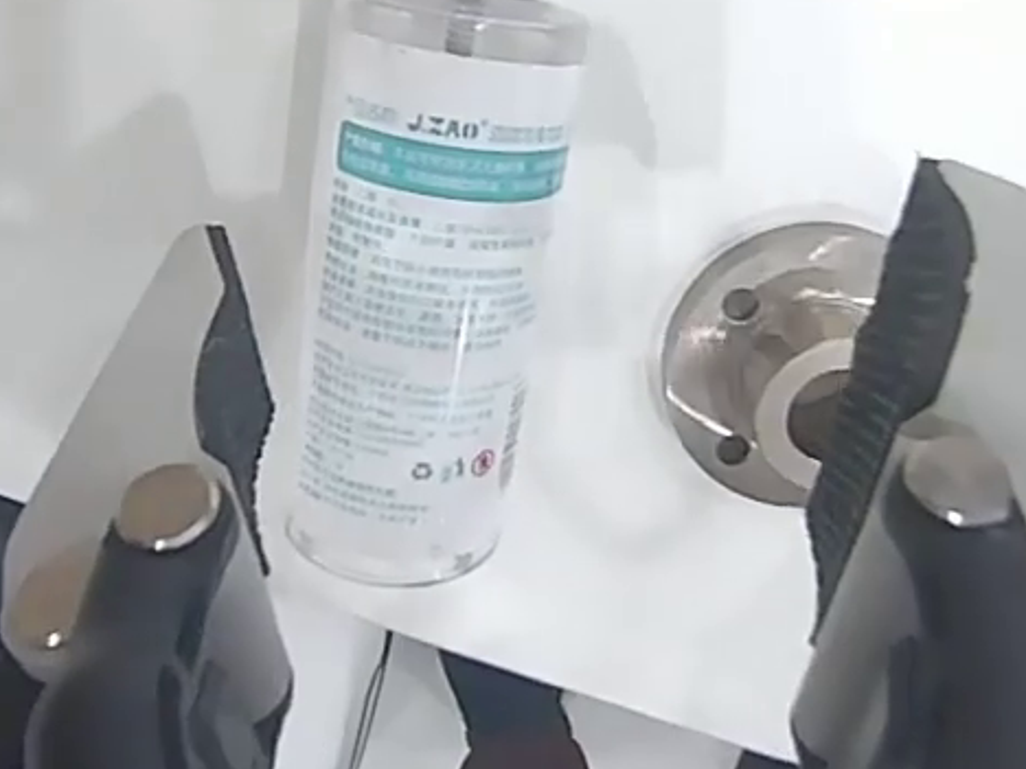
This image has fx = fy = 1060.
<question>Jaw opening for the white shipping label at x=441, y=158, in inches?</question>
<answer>1.4 inches</answer>
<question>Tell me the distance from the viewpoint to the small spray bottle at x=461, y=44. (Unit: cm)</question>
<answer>15.6 centimetres</answer>
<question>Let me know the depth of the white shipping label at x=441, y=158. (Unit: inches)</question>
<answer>6.2 inches</answer>
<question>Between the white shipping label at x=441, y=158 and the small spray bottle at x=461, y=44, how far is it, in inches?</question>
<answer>0.7 inches</answer>
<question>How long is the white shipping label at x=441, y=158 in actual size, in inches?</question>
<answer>3.2 inches</answer>
